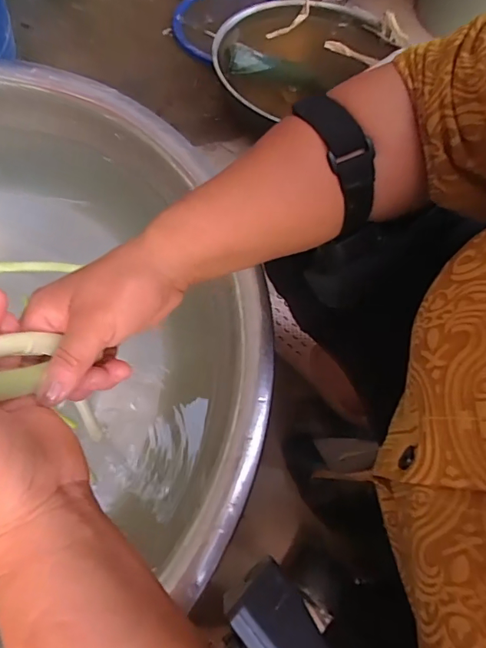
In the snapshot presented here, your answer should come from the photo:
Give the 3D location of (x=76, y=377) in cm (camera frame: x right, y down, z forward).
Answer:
(-9.3, 2.7, 23.4)

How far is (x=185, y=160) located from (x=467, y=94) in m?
0.359

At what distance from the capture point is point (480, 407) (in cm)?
20.8

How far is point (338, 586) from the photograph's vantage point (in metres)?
0.610

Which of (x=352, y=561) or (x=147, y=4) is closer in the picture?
(x=352, y=561)

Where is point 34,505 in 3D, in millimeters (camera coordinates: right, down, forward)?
(-87, 72, 180)

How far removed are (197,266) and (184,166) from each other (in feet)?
1.052

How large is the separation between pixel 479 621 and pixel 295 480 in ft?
1.552

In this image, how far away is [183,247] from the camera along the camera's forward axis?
25.3 centimetres

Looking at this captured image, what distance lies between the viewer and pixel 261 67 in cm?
76.3

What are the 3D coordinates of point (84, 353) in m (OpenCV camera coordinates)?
(-0.087, 0.014, 0.231)

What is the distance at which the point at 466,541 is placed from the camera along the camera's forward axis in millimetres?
200

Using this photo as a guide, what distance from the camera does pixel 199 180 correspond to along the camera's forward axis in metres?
0.541

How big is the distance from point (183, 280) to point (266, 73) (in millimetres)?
658

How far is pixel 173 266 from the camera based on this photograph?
0.255 m

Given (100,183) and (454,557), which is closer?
(454,557)

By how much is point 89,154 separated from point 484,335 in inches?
22.89

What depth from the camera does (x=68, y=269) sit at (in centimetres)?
54.0

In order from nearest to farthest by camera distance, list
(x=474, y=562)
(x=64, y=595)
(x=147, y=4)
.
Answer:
(x=64, y=595), (x=474, y=562), (x=147, y=4)

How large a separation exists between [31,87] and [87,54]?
37.7cm

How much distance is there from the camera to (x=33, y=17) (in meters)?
0.863

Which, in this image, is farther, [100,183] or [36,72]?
[100,183]

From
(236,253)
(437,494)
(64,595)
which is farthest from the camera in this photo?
(236,253)
